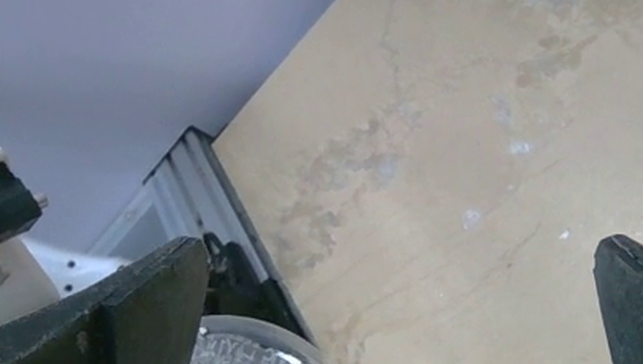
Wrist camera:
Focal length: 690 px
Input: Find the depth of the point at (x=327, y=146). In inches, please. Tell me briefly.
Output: The z-distance from the camera to the point at (x=327, y=146) is 27.5 inches.
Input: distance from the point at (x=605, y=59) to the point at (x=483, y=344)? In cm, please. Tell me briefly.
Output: The estimated distance from the point at (x=483, y=344) to the point at (x=605, y=59) is 24.2 centimeters.
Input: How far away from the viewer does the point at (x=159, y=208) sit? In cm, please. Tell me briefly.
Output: In this image, the depth of the point at (x=159, y=208) is roughly 85.0 centimeters.
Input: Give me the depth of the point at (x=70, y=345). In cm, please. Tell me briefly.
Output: The distance from the camera to the point at (x=70, y=345) is 9.5 centimeters.
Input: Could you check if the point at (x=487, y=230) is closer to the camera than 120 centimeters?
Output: Yes.
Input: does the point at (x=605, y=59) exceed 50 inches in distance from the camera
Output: No.
